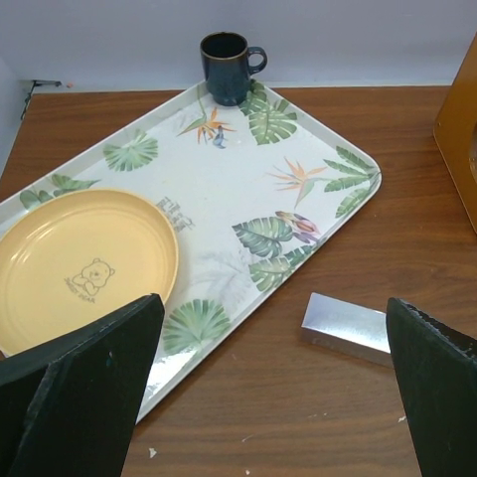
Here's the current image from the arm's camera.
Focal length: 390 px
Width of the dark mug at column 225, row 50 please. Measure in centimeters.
7.9 cm

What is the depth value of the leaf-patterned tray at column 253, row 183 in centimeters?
49.0 cm

